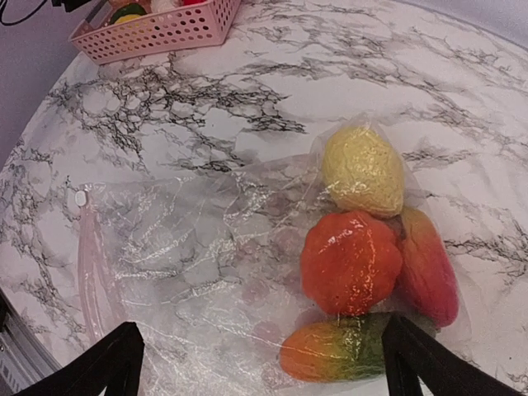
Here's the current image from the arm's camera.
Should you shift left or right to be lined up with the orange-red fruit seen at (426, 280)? Right!
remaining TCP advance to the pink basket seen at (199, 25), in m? Looks like 0.354 m.
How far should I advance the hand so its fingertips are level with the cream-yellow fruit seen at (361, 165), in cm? That'd be 13.1 cm.
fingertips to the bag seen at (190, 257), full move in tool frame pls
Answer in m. The TCP reaches the bag seen at (190, 257) after a tool-frame translation of 0.070 m left, 0.091 m down and 0.158 m forward.
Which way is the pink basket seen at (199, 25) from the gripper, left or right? Confirmed: left.
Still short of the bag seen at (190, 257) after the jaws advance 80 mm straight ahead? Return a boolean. True
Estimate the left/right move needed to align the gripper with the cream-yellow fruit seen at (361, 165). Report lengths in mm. 76 mm right or so.
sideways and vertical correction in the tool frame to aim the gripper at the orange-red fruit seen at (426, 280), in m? Move the gripper 0.123 m right and 0.048 m down.
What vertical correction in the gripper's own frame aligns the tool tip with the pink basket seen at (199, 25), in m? The TCP, moving up or down in the end effector's frame to center on the pink basket seen at (199, 25), needs to go 0.148 m up.
